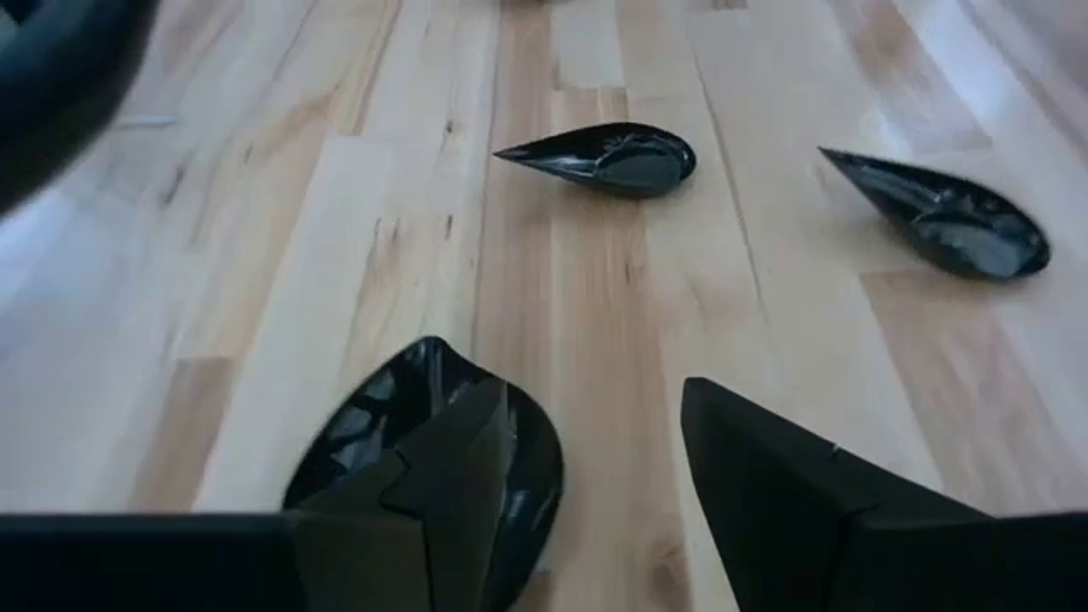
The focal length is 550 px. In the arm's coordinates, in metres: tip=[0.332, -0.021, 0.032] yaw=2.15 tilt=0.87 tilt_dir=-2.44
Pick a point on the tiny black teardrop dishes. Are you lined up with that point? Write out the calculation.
Tiny black teardrop dishes: at (606, 160)
Going straight down, the gripper lands at: (617, 501)
Offset right in the picture ≈ 0.004 m
Offset up in the picture ≈ 0.162 m
Picture right, in the arm's axes = (cos(yaw), sin(yaw)) = (cos(2.15), sin(2.15)) = (-0.547, 0.837)
Picture up, in the arm's axes = (-sin(yaw), cos(yaw)) = (-0.837, -0.547)
Move = offset right * picture right + offset up * picture up = 0.004 * (-0.547, 0.837) + 0.162 * (-0.837, -0.547) = (-0.138, -0.085) m
Goal = tip + move = (0.332, -0.021) + (-0.138, -0.085) = (0.194, -0.106) m
Length of the move = sqrt((-0.138)^2 + (-0.085)^2) = 0.162 m
Lined up (within 0.02 m)? 0.162 >= 0.02, so no
